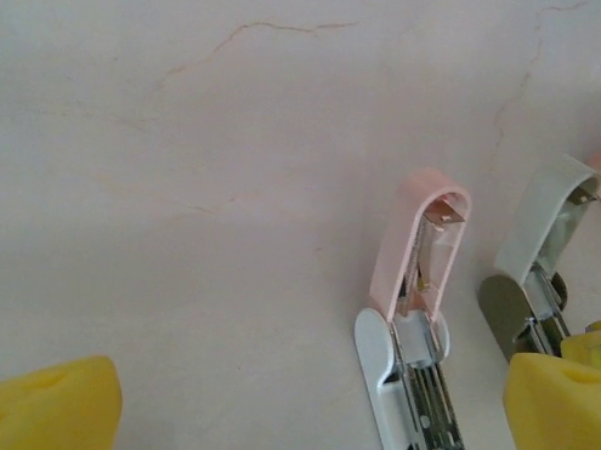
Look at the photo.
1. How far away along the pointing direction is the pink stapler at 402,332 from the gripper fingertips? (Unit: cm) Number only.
6.9
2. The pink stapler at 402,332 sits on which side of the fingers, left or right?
right
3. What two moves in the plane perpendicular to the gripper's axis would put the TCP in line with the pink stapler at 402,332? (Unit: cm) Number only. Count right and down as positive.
(3.4, 4.8)
